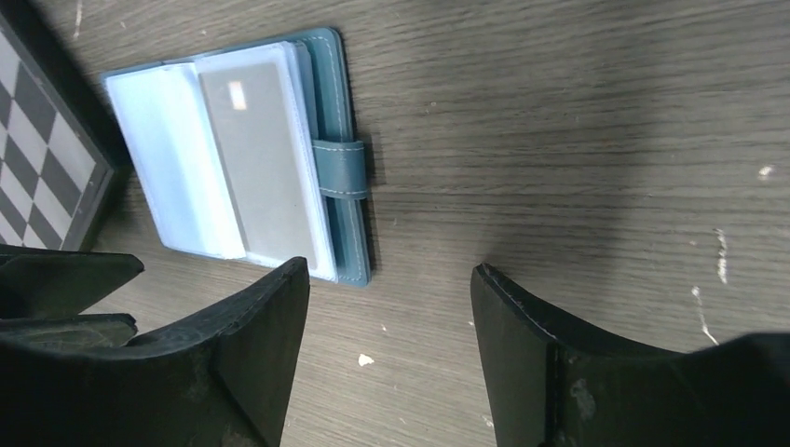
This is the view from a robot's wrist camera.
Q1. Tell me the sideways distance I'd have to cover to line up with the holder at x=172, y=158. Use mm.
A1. 111 millimeters to the left, approximately.

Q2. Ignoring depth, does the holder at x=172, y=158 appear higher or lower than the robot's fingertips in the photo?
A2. The holder at x=172, y=158 is higher in the photo.

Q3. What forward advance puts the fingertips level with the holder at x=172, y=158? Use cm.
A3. Close to 7.3 centimeters.

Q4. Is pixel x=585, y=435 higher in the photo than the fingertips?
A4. No.

